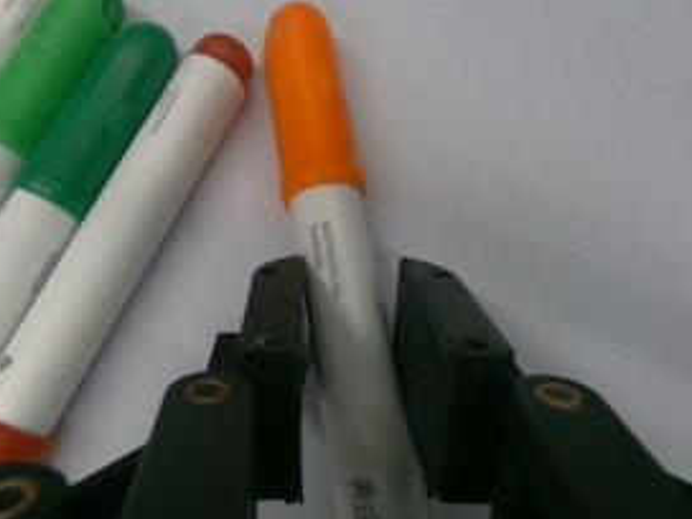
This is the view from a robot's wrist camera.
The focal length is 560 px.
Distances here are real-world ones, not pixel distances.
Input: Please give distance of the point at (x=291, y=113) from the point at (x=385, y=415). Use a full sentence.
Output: The segment joining the point at (x=291, y=113) and the point at (x=385, y=415) has a length of 0.067 metres.
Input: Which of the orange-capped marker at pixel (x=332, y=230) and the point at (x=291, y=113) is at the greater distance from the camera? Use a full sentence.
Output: In terms of distance to the camera, between the orange-capped marker at pixel (x=332, y=230) and the point at (x=291, y=113) the larger belongs to the point at (x=291, y=113).
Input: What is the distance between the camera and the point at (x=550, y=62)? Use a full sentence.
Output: The z-distance from the camera to the point at (x=550, y=62) is 0.140 metres.
